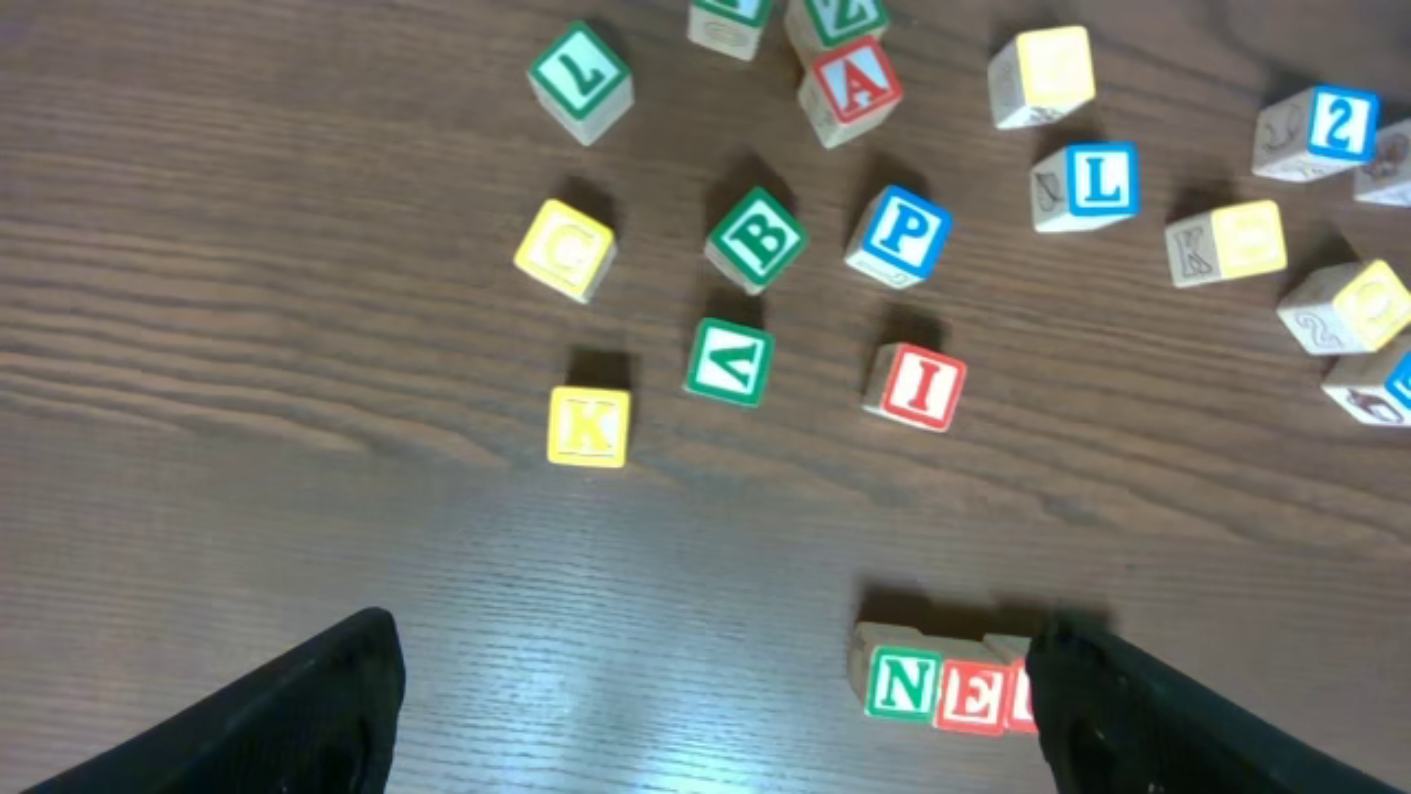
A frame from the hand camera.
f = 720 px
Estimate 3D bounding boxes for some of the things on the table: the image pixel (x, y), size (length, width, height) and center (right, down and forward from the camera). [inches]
1. green letter block: [578, 80]; [1.3, 1.3, 1.2]; [-2.0, -4.9, 11.7] in
2. red letter block: [849, 91]; [1.3, 1.3, 1.2]; [2.4, -5.0, 11.9] in
3. red letter block: [911, 384]; [1.3, 1.2, 1.2]; [3.4, -0.2, 12.1] in

